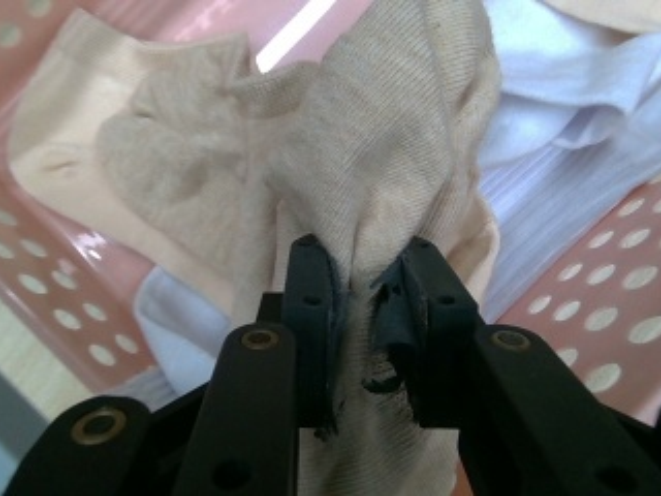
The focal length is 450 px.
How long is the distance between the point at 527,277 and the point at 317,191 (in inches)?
4.11

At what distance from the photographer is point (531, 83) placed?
142mm

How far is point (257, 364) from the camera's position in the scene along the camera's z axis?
0.215 feet

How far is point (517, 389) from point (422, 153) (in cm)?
5.3

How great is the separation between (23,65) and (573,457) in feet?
0.663

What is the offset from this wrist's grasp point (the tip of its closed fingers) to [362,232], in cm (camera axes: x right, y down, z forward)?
(-0.1, -1.1, -1.7)

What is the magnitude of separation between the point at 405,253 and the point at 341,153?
0.083 feet

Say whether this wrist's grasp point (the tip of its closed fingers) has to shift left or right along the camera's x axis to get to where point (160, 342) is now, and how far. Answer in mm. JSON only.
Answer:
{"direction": "left", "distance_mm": 62}

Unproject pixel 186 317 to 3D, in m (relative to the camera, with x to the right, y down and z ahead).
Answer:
(-0.051, 0.024, 0.157)

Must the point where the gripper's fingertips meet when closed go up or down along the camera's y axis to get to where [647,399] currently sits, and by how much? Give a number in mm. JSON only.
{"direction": "down", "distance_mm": 23}

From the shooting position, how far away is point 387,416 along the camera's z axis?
9.6cm

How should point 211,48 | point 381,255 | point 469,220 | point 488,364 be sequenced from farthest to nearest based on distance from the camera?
point 211,48
point 469,220
point 381,255
point 488,364

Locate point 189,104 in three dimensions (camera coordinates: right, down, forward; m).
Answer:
(-0.046, -0.047, 0.145)

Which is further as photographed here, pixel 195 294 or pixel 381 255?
pixel 195 294

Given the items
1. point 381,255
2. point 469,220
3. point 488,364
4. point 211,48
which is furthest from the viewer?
point 211,48

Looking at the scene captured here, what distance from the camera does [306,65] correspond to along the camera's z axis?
0.117 m

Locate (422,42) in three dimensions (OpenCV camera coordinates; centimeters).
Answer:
(1.9, -4.2, 9.2)

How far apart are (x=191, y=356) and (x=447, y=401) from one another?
0.293 feet

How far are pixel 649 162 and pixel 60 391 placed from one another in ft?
0.750

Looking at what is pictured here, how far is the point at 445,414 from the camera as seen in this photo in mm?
81

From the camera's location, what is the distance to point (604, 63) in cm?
15.0

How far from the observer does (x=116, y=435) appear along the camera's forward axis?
0.057m

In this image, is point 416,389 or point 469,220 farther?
point 469,220

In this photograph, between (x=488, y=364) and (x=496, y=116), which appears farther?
(x=496, y=116)

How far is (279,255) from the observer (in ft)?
0.375

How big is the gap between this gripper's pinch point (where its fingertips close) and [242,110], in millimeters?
63

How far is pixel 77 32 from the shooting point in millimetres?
162
